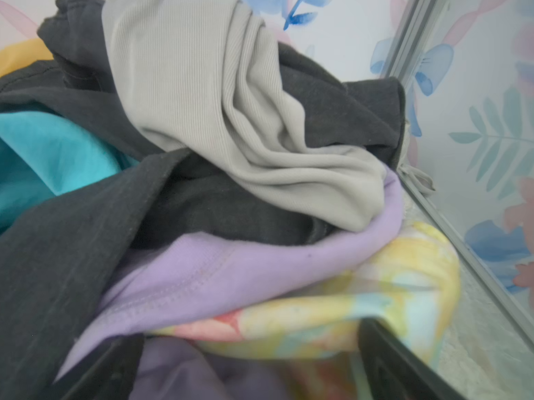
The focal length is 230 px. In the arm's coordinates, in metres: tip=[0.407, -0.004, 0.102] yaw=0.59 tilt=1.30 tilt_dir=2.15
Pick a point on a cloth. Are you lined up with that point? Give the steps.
Cloth: at (22, 158)
Going straight down, the gripper lands at: (248, 332)
Offset right in the image ≈ -0.127 m
Offset up in the image ≈ 0.075 m
Image right, in the arm's axes = (cos(yaw), sin(yaw)) = (cos(0.59), sin(0.59)) = (0.831, 0.556)
Image up, in the arm's axes = (-sin(yaw), cos(yaw)) = (-0.556, 0.831)
Move = offset right × image right + offset up × image up = -0.127 × (0.831, 0.556) + 0.075 × (-0.556, 0.831) = (-0.147, -0.008) m
New position = tip + move = (0.407, -0.004) + (-0.147, -0.008) = (0.260, -0.012) m
Distance to move = √((-0.147)² + (-0.008)²) = 0.147 m
Lined up (within 0.02 m)? 0.147 ≥ 0.02, so no
